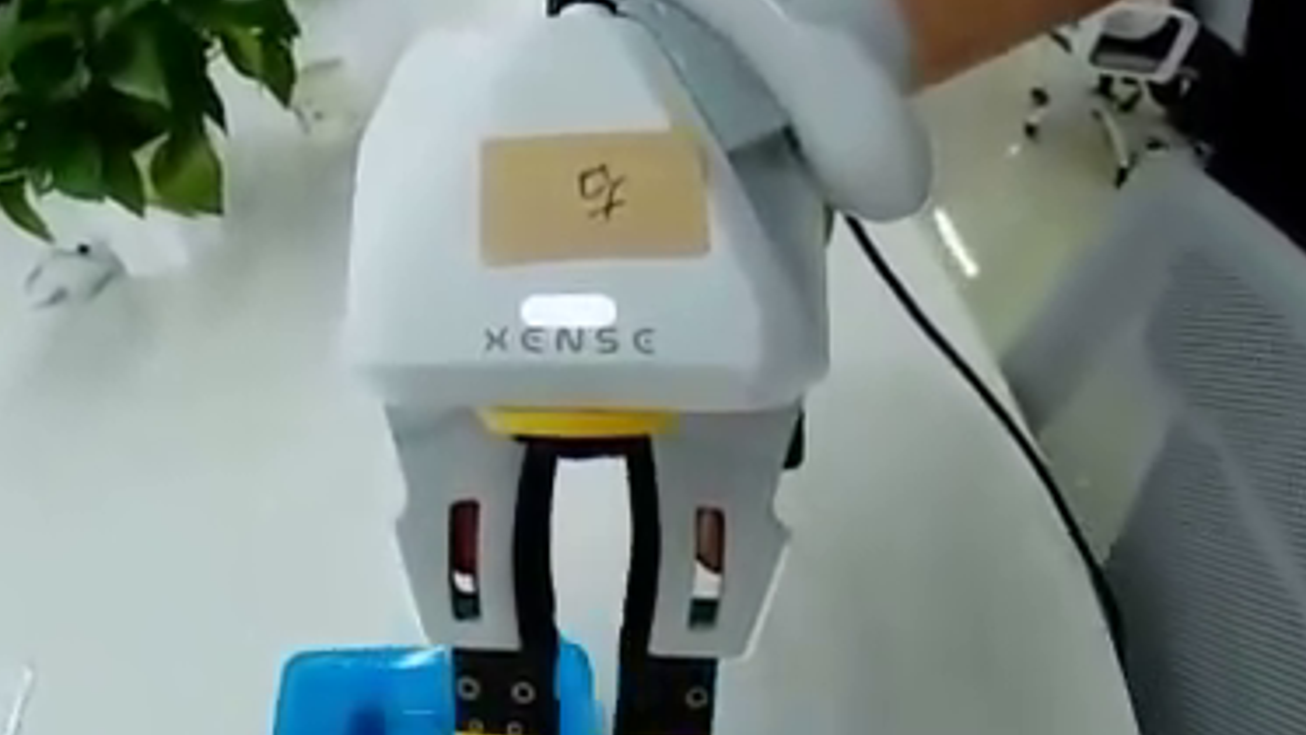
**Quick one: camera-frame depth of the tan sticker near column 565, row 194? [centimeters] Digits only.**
8.2

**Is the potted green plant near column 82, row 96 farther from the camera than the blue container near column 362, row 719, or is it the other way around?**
potted green plant

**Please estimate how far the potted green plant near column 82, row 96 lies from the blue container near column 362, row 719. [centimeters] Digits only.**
46.4

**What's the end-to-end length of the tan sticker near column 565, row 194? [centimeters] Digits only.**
2.6

